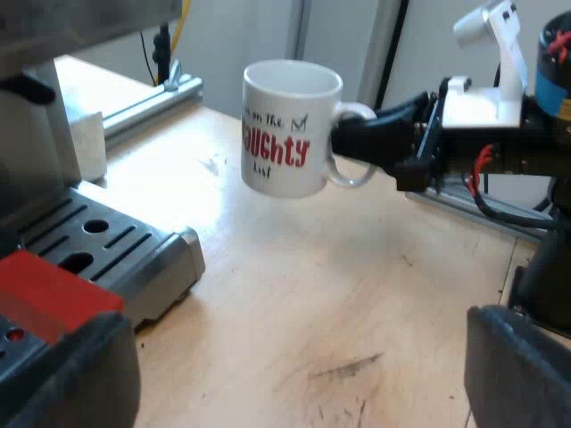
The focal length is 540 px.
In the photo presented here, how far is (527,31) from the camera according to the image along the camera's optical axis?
4.118 ft

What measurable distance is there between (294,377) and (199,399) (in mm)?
73

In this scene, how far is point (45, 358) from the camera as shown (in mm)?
94

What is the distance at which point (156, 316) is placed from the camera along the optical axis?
16.57 inches

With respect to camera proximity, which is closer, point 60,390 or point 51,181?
point 60,390

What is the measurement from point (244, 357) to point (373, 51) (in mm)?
1155

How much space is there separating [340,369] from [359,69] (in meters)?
1.135

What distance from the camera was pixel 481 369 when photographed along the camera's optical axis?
0.111 metres

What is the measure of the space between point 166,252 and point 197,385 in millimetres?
103

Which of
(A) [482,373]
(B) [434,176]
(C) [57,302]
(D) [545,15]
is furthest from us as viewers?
(D) [545,15]

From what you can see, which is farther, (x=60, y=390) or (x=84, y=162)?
(x=84, y=162)

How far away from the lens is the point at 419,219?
61.3 centimetres

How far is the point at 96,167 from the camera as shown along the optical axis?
569 millimetres

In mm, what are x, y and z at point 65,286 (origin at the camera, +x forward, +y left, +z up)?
(191, 79, -21)

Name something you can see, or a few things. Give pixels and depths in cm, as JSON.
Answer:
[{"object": "worktop", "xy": [357, 294], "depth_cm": 49.7}, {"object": "mug", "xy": [285, 134], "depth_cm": 42.5}]

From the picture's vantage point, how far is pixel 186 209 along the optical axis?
1.847 feet

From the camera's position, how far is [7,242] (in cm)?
19.9

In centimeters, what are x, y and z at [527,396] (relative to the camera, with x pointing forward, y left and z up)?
(9.3, -4.0, -2.9)
